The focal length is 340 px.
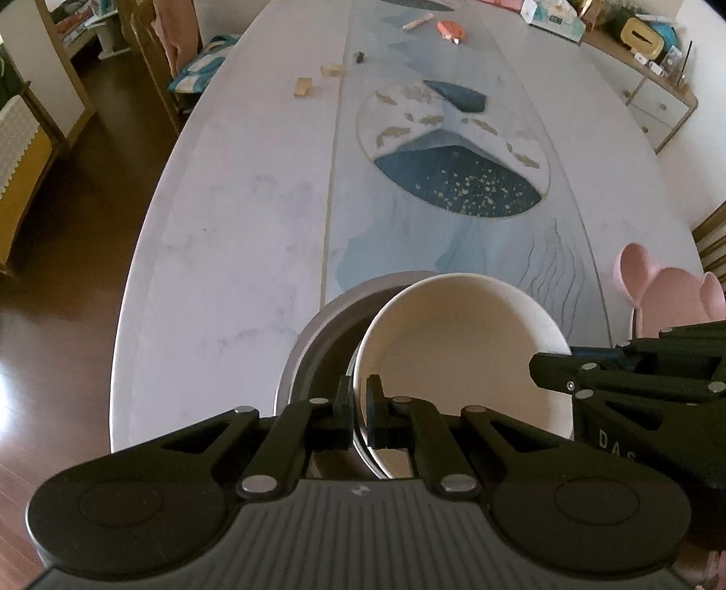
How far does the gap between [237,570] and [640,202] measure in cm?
59.1

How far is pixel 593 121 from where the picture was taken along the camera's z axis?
1.408 ft

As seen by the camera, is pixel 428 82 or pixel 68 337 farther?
pixel 68 337

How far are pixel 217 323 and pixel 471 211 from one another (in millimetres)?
267

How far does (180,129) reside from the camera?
873mm

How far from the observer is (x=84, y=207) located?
1183 mm

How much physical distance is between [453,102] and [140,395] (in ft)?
1.646

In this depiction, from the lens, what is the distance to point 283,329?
0.275 meters

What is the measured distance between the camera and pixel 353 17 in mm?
488

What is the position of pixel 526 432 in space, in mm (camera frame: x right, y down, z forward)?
(44, 34, 77)

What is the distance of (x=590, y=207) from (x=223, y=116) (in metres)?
0.484

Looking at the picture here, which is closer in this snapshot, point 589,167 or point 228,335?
point 228,335

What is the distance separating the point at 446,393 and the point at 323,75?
1.446ft

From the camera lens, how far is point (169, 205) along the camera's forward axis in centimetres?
31.0

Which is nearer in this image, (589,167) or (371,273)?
(371,273)

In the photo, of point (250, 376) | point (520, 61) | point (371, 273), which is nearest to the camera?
point (250, 376)

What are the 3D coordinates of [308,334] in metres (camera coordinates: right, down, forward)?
(-0.034, 0.021, 0.222)

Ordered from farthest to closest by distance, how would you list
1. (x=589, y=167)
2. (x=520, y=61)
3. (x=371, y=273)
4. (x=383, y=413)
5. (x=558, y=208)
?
(x=520, y=61) → (x=589, y=167) → (x=558, y=208) → (x=371, y=273) → (x=383, y=413)

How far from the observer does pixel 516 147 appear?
0.373 m

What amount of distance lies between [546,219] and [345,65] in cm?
35.4

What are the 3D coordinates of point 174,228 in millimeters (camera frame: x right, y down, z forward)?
(-187, -74, 301)

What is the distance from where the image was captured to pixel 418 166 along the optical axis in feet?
1.130

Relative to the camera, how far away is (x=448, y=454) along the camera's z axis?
7.0 centimetres
